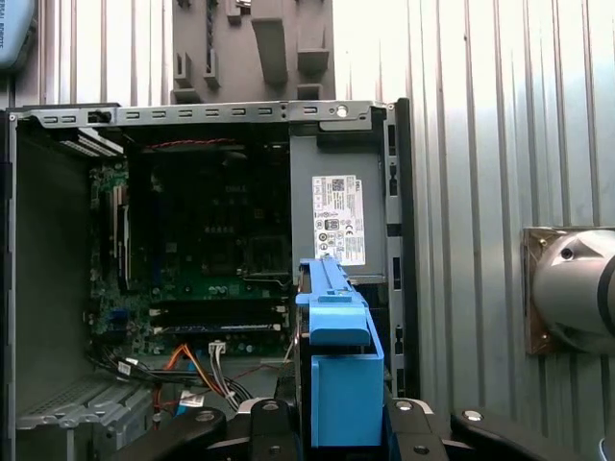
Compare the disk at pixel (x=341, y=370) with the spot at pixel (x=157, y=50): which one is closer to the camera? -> disk at pixel (x=341, y=370)
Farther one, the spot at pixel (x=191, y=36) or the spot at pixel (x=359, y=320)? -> spot at pixel (x=191, y=36)
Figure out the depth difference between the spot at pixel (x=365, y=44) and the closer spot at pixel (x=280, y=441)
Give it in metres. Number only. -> 0.405
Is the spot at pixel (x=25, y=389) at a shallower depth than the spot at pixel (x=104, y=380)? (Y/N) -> Y
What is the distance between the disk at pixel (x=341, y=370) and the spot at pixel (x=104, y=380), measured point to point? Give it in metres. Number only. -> 0.420
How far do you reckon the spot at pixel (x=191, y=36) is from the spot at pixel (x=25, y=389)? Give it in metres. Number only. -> 0.437
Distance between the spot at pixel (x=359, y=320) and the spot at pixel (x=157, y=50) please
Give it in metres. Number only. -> 0.513
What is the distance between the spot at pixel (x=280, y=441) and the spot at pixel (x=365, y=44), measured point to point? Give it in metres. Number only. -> 0.512
